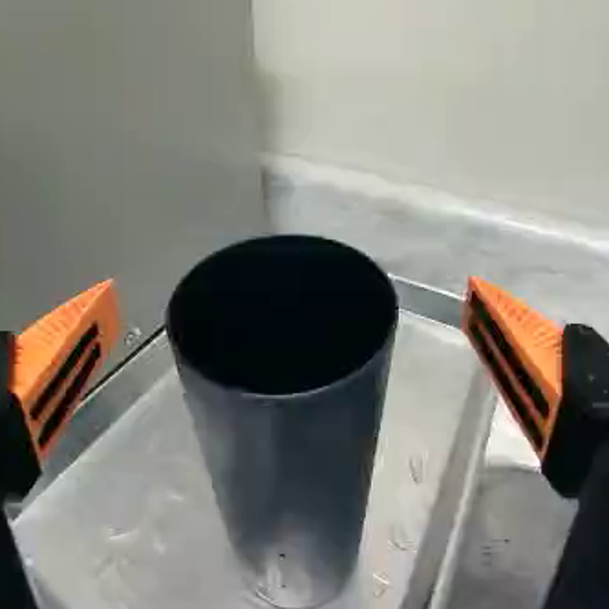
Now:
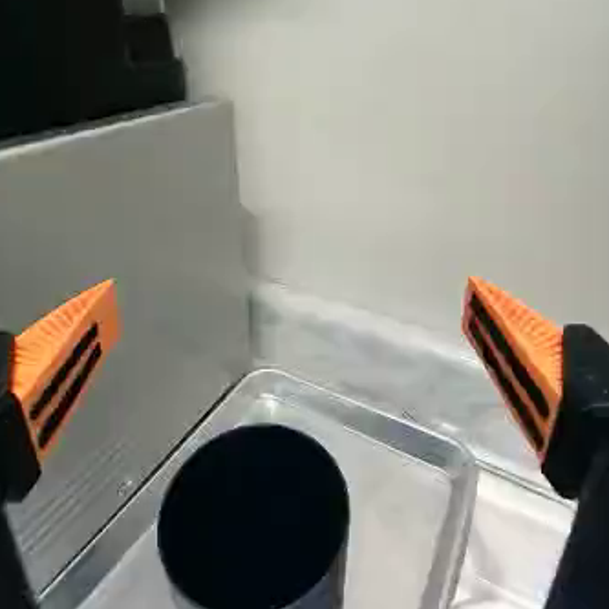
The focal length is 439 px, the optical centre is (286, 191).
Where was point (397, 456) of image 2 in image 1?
[419, 319]
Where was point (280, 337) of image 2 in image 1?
[295, 206]
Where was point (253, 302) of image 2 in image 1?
[266, 174]
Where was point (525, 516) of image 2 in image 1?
hidden
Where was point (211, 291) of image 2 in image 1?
[222, 142]
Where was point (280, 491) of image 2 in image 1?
[309, 309]
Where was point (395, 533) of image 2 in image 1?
[420, 385]
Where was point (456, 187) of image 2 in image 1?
[506, 18]
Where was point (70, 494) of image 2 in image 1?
hidden
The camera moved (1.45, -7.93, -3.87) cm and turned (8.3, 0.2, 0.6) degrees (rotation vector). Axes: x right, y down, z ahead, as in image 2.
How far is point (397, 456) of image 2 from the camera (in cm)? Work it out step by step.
Match in image 1: (419, 319)
Lens distortion: small
With the camera's turn undone = (419, 319) rotated by (-8.3, -0.2, -0.6) degrees = (426, 390)
Disparity in y = 390 - 456 = -66 px
Pixels from centre = 390 - 191 = 199 px
Depth = (focal length · move down - pixels from centre · move ahead) / disparity = (439 · (-7.93) - 199 · (-3.87)) / (-66) = (-3481.27 - (-770.13)) / (-66) = -2711.14 / (-66) = 41.1 cm
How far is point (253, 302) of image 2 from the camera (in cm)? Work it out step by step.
Match in image 1: (266, 174)
Lens distortion: small
With the camera's turn undone = (266, 174) rotated by (-8.3, -0.2, -0.6) degrees = (265, 238)
Disparity in y = 238 - 302 = -64 px
Pixels from centre = 238 - 191 = 47 px
Depth = (focal length · move down - pixels from centre · move ahead) / disparity = (439 · (-7.93) - 47 · (-3.87)) / (-64) = (-3481.27 - (-181.89)) / (-64) = -3299.38 / (-64) = 51.6 cm
